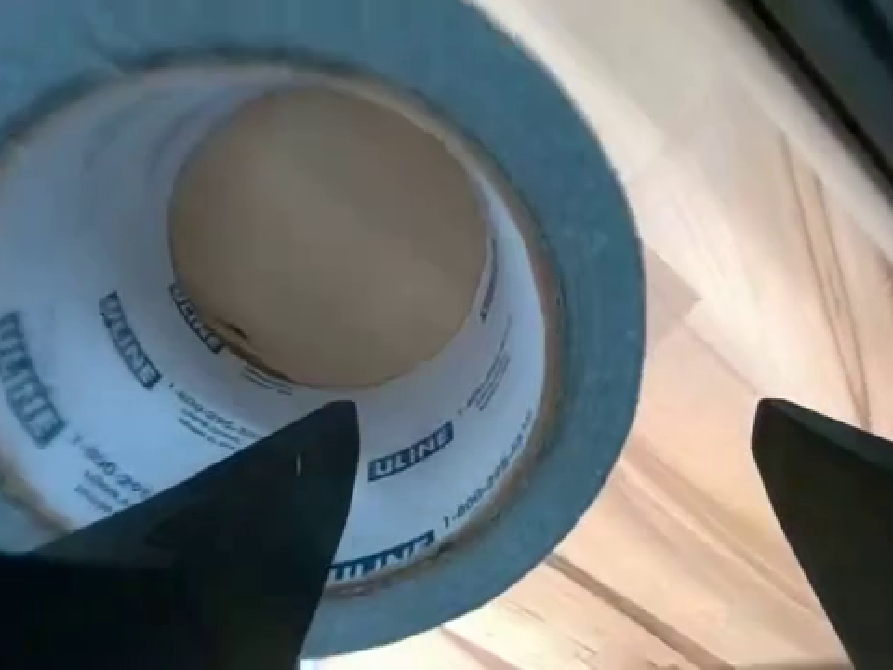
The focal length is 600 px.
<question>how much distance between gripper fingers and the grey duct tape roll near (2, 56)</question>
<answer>The gap is 9.3 centimetres.</answer>
